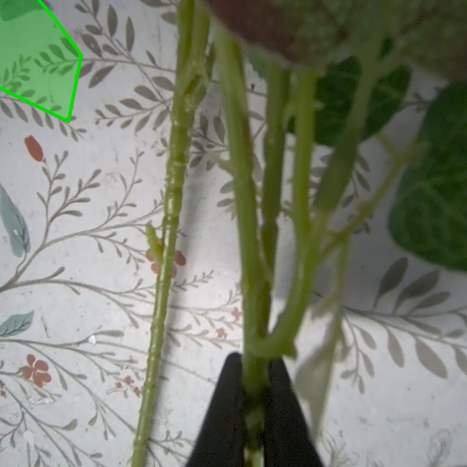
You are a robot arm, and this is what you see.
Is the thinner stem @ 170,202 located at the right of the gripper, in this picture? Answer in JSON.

{"answer": false}

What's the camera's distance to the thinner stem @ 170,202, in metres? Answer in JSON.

{"answer_m": 0.11}

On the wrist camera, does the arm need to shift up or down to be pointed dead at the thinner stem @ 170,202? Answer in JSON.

{"answer": "up"}

